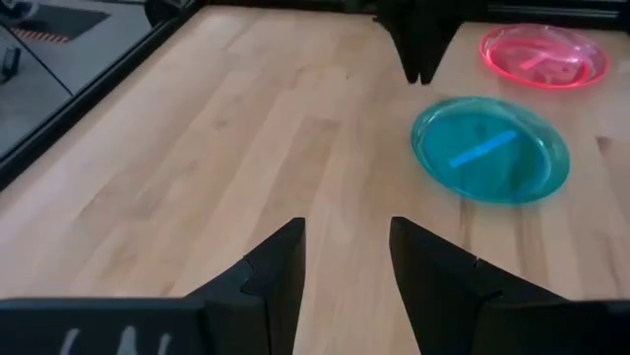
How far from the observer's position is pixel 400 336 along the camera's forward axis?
9.47 inches

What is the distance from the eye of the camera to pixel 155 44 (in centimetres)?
53.4

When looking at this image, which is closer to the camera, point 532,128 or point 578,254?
point 578,254

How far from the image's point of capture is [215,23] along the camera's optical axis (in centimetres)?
58.2

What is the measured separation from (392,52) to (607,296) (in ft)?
1.274

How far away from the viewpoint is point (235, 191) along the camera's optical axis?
33.7 cm

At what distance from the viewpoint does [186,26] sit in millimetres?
583

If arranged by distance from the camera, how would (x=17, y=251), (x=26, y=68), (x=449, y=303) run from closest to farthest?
(x=449, y=303), (x=17, y=251), (x=26, y=68)

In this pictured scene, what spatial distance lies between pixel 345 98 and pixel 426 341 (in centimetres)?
37.5

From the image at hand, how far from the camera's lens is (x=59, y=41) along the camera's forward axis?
99.97 inches

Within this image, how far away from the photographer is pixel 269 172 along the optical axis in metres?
0.351

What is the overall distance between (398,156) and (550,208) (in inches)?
5.98

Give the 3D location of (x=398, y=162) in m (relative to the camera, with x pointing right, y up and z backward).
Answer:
(0.088, 0.021, -0.348)

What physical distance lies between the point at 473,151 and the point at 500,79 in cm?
15.1

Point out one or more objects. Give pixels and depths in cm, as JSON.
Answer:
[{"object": "cyan plate", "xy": [489, 148], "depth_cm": 35.0}, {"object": "pink plate", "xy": [541, 54], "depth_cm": 45.1}]

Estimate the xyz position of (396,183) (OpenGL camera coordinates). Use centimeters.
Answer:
(8.1, -0.3, -33.0)

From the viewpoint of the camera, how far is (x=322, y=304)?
25.9cm
